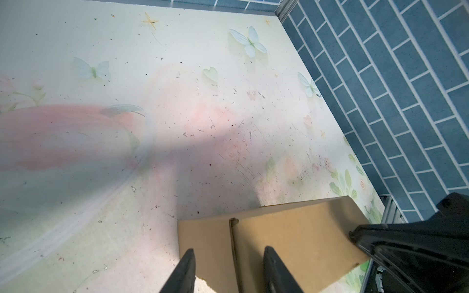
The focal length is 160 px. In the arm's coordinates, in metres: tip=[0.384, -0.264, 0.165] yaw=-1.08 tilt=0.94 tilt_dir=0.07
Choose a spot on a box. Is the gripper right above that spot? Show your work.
Box: at (292, 241)
Going straight down, the gripper lands at: (229, 250)
Gap right in the image ≈ 0.048 m
Gap up in the image ≈ 0.003 m
Image right, in the arm's axes = (cos(yaw), sin(yaw)) = (cos(-1.08), sin(-1.08)) = (0.471, -0.882)
Image up, in the arm's axes = (-sin(yaw), cos(yaw)) = (0.882, 0.471)
Move = gap right × image right + gap up × image up = 0.048 × (0.471, -0.882) + 0.003 × (0.882, 0.471) = (0.025, -0.041) m
Target = tip + move = (0.384, -0.264) + (0.025, -0.041) = (0.409, -0.305) m
Length of the move = √(0.025² + (-0.041)²) = 0.048 m
Lined up (within 0.02 m)? 0.048 ≥ 0.02, so no
